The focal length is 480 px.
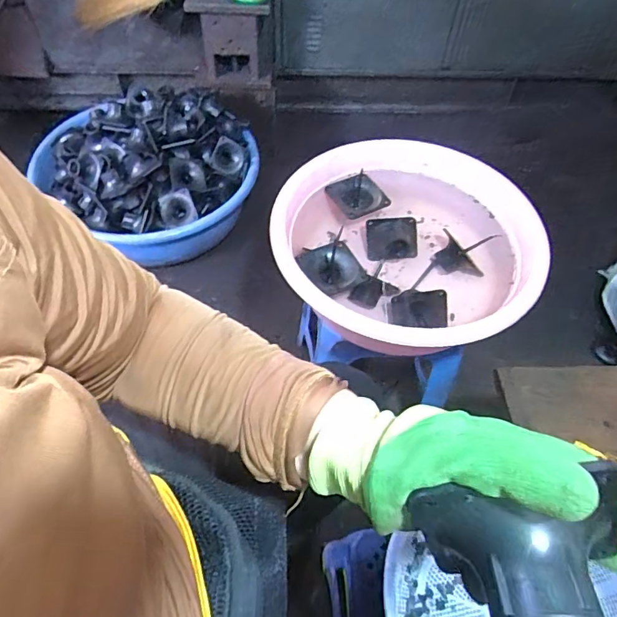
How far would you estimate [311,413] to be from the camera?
27.7 cm

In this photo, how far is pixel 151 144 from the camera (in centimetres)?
124.2

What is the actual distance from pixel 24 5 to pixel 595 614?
213.1cm

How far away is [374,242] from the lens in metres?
0.860

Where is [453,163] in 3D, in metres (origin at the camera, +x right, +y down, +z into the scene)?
(0.266, -0.266, 0.881)

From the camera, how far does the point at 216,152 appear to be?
1369mm

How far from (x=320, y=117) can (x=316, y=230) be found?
1.092 meters

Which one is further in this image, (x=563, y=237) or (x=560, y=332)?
(x=563, y=237)

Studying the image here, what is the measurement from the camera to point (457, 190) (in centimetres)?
89.9

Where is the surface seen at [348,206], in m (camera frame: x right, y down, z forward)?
(0.071, -0.184, 0.868)

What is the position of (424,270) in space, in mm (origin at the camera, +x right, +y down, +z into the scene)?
(206, -67, 855)

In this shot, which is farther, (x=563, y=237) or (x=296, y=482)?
(x=563, y=237)

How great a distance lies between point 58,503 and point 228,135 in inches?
53.22

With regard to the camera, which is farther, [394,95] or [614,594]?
[394,95]

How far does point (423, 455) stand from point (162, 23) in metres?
1.855

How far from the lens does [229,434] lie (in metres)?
0.302

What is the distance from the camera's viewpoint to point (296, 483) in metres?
0.296

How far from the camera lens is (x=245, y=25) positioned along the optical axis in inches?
56.33

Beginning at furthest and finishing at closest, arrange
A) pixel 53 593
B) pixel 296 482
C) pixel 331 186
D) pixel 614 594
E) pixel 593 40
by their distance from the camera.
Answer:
pixel 593 40, pixel 331 186, pixel 614 594, pixel 296 482, pixel 53 593

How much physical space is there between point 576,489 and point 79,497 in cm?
18.6

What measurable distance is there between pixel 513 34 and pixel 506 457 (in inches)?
78.04

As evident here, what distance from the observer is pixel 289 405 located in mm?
279

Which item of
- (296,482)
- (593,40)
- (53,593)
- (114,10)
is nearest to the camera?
(53,593)
